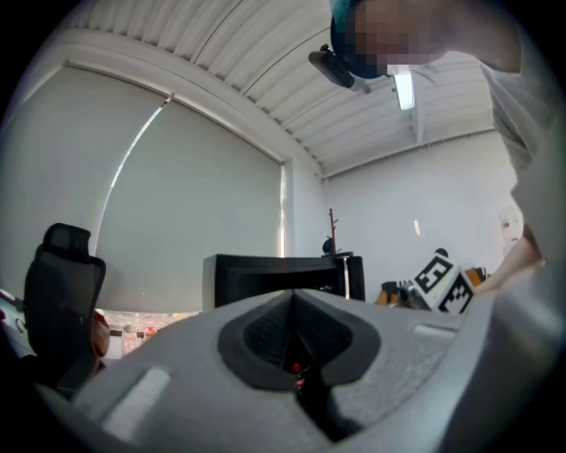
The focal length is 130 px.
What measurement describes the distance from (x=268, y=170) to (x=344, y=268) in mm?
1709

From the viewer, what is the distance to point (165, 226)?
2.547 ft

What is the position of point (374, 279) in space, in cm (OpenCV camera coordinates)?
(131.3, 82.8, 175.0)

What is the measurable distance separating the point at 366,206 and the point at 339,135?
4.081 feet

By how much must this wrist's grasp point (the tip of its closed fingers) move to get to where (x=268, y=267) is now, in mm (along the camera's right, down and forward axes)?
(-47, 28, 137)

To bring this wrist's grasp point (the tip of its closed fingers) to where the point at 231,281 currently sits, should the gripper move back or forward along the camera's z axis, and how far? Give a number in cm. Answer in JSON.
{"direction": "forward", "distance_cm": 8.2}

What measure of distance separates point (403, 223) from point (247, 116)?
2.610m

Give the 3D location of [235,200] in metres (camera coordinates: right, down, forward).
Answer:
(-0.541, -0.254, 1.296)

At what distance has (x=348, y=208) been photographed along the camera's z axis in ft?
7.365

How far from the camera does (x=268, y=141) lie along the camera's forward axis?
5.338 feet

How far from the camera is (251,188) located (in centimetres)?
149.1

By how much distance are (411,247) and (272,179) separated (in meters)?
2.250

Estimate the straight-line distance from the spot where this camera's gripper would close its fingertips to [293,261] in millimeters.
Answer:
181

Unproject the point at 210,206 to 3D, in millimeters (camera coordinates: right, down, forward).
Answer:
(-693, -166, 1085)

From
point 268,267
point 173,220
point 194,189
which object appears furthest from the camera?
point 194,189

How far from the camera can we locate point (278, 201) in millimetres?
1805

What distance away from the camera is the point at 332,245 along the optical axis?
1.563 meters

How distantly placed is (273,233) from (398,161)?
2.437 metres

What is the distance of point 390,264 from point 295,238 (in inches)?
58.64

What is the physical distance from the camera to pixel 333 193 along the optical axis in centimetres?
248.1

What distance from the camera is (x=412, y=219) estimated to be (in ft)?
5.150

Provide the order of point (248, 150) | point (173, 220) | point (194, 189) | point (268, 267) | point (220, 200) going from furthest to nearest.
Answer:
point (248, 150) > point (220, 200) > point (194, 189) > point (173, 220) > point (268, 267)

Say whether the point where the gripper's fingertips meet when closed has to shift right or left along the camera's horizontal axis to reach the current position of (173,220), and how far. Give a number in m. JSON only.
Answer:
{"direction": "left", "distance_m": 0.880}

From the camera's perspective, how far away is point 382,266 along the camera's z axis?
1.723 m

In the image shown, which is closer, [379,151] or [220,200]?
[220,200]

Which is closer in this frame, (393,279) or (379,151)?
(393,279)
